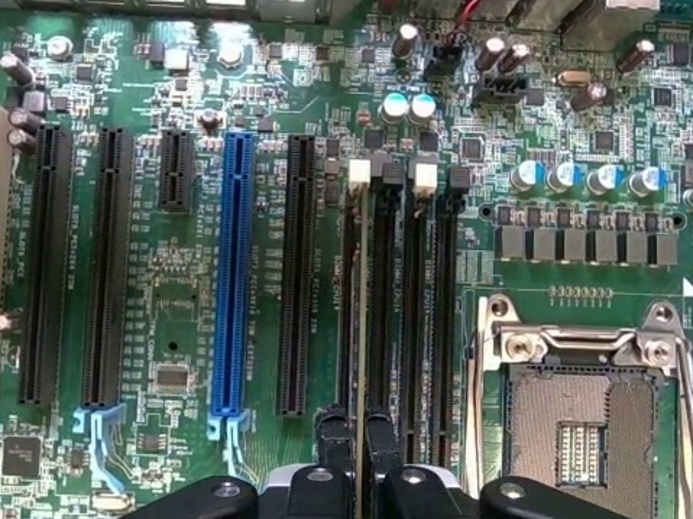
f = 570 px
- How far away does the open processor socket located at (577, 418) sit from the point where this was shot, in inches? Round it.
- It's 7 inches away.
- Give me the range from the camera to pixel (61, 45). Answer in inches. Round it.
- 7 inches or so.
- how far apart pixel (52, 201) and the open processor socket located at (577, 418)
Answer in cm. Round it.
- About 18 centimetres.
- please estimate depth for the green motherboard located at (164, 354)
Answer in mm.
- 183 millimetres or so.
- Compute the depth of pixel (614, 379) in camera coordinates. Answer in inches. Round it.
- It's 8 inches away.
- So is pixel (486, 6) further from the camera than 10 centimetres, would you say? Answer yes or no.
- Yes
